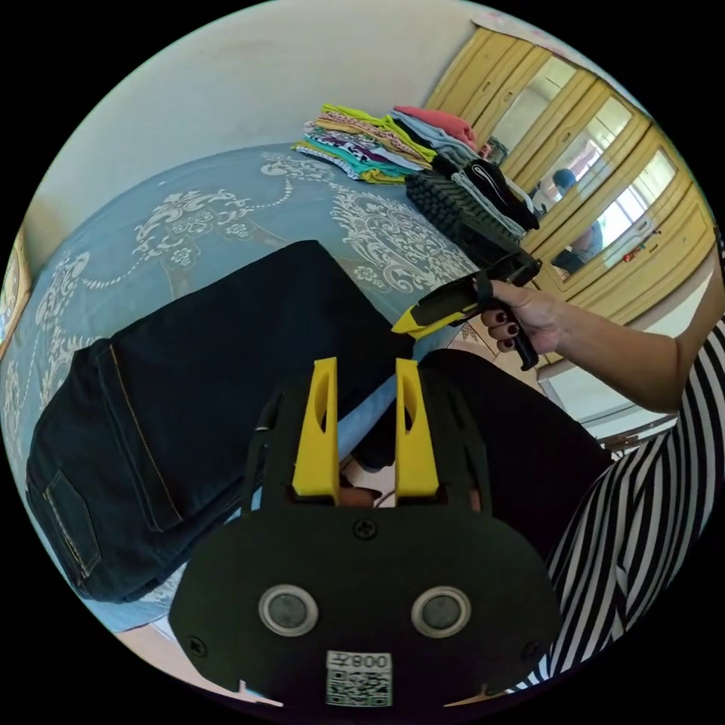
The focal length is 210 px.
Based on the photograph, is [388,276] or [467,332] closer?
[388,276]

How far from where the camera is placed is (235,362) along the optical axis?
243mm

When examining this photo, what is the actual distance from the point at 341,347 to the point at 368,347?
39 mm

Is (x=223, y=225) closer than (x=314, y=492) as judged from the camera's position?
No

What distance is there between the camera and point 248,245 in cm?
35.2

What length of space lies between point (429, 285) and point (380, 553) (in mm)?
504

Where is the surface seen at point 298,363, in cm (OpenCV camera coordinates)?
(-9.1, -0.8, 27.0)

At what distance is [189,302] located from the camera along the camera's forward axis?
24.3 cm

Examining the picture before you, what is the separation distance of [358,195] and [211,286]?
1.831 feet

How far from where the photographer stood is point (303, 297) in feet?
0.983

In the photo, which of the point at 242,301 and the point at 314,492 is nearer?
the point at 314,492

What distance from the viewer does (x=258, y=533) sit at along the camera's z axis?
0.044 meters

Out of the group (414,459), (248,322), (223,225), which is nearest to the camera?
(414,459)

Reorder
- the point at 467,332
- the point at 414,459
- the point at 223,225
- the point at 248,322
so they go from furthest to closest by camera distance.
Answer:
the point at 467,332 > the point at 223,225 > the point at 248,322 > the point at 414,459

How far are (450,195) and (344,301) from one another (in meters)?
0.694

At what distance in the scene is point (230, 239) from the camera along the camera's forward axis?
344 mm

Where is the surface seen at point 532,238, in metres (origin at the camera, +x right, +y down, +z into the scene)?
(1.140, -0.912, 1.030)

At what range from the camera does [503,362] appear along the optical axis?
58.40 inches

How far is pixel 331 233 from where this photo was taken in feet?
1.421

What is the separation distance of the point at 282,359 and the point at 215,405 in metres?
0.105

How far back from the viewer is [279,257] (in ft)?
1.014

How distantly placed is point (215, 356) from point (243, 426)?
10.0cm

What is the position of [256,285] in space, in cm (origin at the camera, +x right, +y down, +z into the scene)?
(-17.0, -12.8, 28.2)
